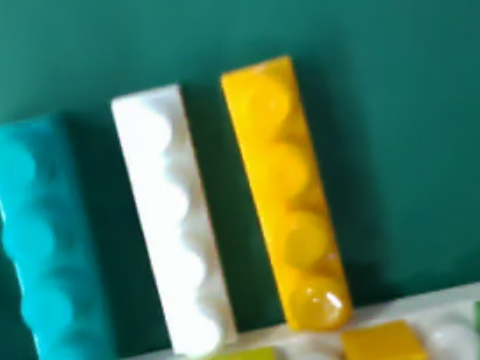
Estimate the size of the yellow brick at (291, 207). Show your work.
Physical size ≈ 12.5 cm
Edges: (254, 66), (323, 329)
Size in pixels = √((323 − 254)² + (329 − 66)²) = 272 px
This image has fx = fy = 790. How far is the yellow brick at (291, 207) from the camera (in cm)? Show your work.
Distance from the camera = focal length × physical size ÷ size in pixels = 790 × 12.5 ÷ 272 = 36.3 cm
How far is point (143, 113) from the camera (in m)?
0.342
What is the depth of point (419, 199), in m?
0.390
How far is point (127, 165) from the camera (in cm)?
36.0
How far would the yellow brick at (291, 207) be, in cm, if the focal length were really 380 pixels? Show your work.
Distance from the camera = focal length × physical size ÷ size in pixels = 380 × 12.5 ÷ 272 = 17.5 cm
